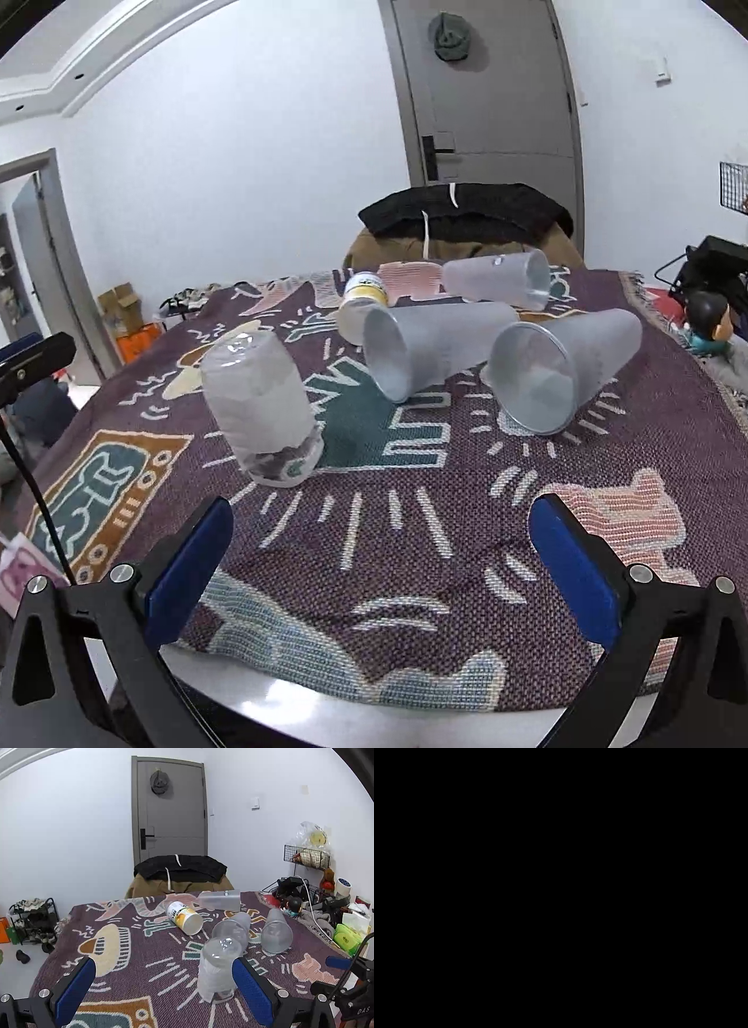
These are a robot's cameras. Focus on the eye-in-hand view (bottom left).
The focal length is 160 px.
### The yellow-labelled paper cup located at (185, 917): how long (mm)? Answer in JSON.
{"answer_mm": 118}

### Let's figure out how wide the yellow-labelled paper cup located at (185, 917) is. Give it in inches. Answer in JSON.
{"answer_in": 2.5}

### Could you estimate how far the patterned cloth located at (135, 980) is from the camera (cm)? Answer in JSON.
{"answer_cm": 29.4}

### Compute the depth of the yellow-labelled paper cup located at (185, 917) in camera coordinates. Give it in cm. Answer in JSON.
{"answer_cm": 41.9}

